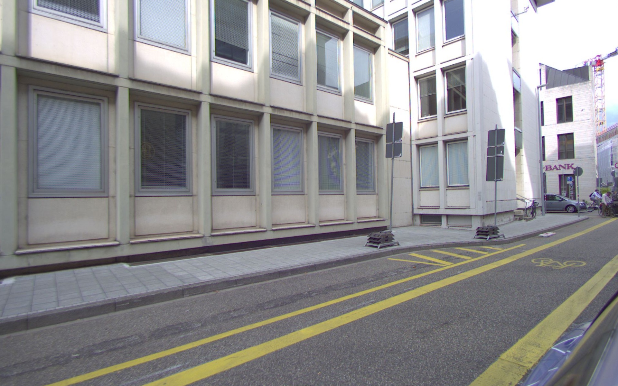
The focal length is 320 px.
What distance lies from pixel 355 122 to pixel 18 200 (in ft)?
33.0

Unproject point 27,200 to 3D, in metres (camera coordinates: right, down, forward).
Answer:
(-5.64, 0.22, 6.51)

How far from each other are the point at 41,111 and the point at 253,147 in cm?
502

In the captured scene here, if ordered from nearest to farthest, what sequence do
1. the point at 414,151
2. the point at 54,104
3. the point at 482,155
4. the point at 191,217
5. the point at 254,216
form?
the point at 54,104, the point at 191,217, the point at 254,216, the point at 482,155, the point at 414,151

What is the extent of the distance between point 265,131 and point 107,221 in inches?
188

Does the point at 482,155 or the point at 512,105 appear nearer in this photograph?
the point at 482,155

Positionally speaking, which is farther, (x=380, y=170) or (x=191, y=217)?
(x=380, y=170)

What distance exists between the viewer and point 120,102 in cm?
732

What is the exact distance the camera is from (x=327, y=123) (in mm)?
11522

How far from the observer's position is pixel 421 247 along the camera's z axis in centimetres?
990

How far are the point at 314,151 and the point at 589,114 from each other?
35063mm

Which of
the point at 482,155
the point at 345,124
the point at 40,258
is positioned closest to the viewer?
the point at 40,258

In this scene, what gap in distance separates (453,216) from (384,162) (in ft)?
13.7

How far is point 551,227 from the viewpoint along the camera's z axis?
14334mm

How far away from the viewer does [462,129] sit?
13899 millimetres

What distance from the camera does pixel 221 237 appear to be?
28.7 ft

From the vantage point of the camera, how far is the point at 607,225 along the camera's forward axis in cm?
1485

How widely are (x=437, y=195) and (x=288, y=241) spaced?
8.25m

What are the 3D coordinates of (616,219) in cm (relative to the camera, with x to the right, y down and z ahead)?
(1725, 163, 1767)

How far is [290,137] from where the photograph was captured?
36.3 feet

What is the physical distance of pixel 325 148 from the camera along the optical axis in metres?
12.2

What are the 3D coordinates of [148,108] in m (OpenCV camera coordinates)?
(-3.92, -1.95, 7.99)

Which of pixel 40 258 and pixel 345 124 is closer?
pixel 40 258
